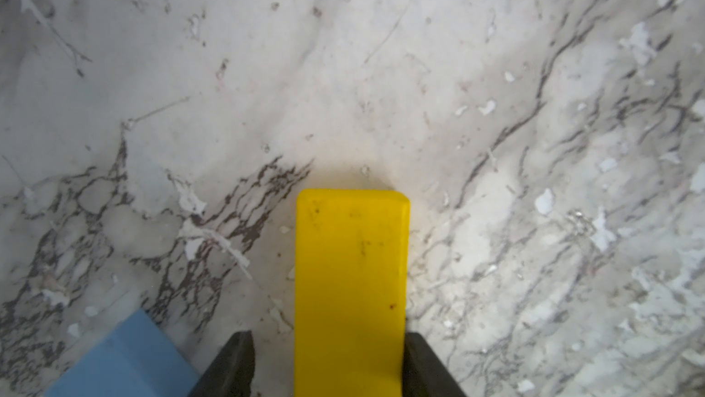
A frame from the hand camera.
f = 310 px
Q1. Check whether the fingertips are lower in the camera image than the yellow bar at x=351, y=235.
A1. Yes.

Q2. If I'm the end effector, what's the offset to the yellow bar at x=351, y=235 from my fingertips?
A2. 0.01 meters to the right; 0.04 meters up; 0.00 meters back.

